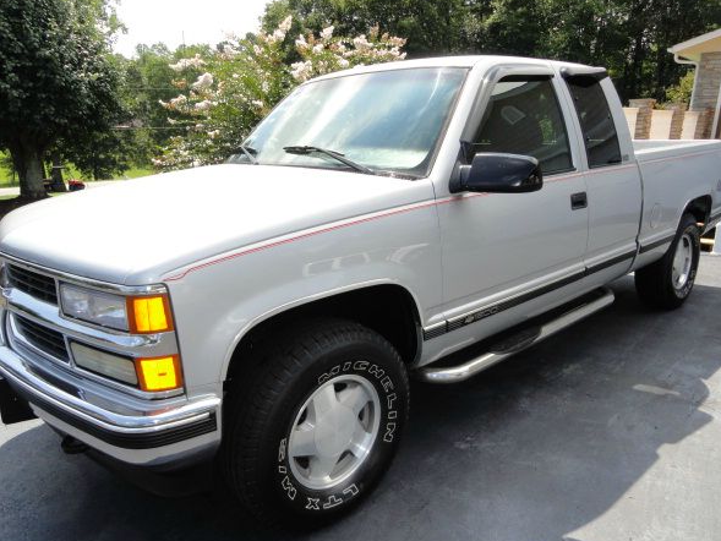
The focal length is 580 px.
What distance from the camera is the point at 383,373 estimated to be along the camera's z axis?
2.53m

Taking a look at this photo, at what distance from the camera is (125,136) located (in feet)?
115

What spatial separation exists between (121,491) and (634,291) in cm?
489

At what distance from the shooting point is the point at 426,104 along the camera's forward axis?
116 inches

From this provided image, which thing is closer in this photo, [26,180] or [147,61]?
[26,180]

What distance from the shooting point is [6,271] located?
2492 millimetres

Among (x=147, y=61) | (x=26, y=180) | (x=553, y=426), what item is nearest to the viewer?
(x=553, y=426)

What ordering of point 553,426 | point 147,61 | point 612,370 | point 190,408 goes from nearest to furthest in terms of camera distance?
point 190,408 < point 553,426 < point 612,370 < point 147,61

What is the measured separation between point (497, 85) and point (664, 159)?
1.93 metres

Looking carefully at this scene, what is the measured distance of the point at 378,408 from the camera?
2590 mm

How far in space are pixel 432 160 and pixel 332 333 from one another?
959 mm

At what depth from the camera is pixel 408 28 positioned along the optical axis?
3850 cm

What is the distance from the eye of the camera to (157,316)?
1856mm

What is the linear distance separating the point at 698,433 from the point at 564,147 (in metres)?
1.76

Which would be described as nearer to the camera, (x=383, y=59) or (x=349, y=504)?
(x=349, y=504)

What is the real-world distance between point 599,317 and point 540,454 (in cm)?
241

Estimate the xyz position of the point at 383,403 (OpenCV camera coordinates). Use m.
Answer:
(0.10, 0.59, 2.59)

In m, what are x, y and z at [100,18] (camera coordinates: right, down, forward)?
(-7.21, -6.99, 16.15)

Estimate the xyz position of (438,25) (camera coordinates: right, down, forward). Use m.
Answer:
(5.26, -16.50, 39.45)

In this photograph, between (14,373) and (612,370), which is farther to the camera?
(612,370)

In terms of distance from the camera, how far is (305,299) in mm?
2176

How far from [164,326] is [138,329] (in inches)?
3.2

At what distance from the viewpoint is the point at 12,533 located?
2531 mm
